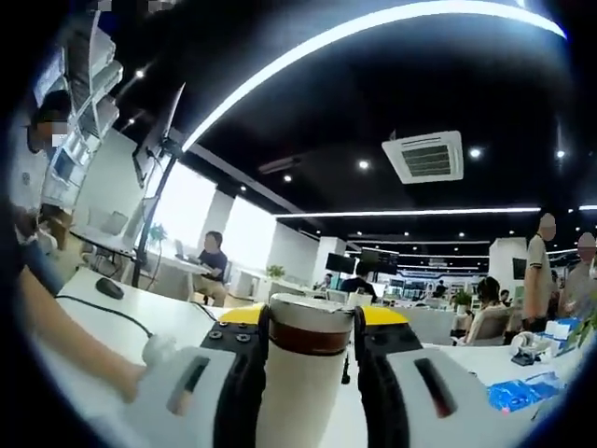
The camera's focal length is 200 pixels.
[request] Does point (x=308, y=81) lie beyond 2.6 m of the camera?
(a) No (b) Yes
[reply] a
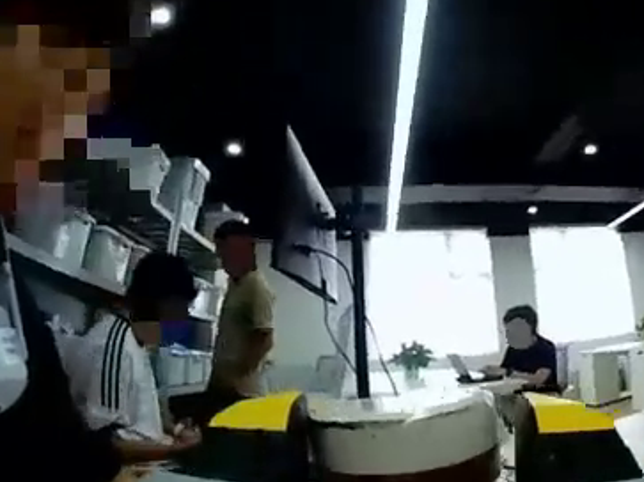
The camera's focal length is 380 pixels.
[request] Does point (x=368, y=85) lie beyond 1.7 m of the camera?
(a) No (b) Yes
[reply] b
